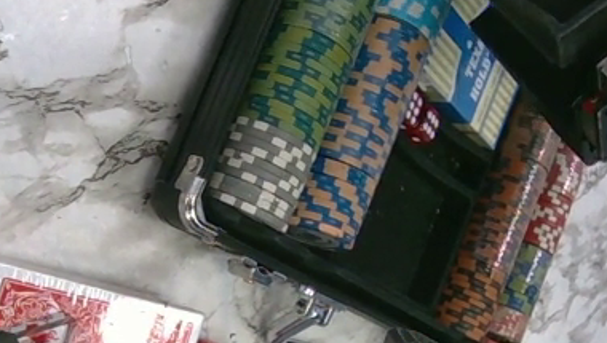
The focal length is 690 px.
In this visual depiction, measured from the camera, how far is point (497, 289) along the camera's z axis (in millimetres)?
405

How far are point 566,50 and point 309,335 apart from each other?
19.1cm

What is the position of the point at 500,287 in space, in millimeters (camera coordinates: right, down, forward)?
(113, 68, 407)

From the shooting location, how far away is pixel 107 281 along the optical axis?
273mm

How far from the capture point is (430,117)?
14.37 inches

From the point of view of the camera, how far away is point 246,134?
0.27 m

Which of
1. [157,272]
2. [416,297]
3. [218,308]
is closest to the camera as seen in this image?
[157,272]

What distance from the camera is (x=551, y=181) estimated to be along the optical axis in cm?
44.7

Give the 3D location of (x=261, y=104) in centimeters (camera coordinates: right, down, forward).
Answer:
(-1.7, -2.5, 27.2)

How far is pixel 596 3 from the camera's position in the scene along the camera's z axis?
0.795 ft

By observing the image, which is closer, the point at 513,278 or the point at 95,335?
the point at 95,335

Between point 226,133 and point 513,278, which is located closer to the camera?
point 226,133

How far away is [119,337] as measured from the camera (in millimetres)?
251

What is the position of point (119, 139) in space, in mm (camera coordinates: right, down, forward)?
(-73, -12, 270)

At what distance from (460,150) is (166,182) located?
0.20m

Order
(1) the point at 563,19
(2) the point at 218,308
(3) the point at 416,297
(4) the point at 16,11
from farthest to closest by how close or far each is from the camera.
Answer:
(3) the point at 416,297, (2) the point at 218,308, (1) the point at 563,19, (4) the point at 16,11

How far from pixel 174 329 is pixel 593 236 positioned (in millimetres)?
451

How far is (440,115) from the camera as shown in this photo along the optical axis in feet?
1.28

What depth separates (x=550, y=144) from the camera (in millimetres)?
423

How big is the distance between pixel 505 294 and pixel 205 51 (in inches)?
9.71

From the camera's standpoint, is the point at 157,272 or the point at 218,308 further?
the point at 218,308

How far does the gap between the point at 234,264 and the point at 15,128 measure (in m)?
0.12

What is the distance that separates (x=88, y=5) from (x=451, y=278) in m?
0.25
